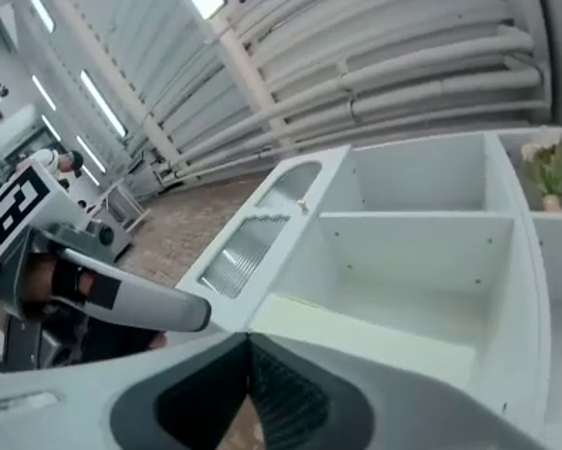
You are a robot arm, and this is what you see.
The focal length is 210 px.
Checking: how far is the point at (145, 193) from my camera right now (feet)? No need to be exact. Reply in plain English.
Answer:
That's 14 feet.
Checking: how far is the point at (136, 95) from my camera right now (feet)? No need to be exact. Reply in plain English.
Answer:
That's 8 feet.
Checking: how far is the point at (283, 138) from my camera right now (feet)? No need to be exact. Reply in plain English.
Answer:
That's 5 feet.
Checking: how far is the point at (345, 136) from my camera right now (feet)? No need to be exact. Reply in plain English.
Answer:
That's 4 feet.
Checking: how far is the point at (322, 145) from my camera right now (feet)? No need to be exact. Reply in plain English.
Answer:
That's 5 feet.
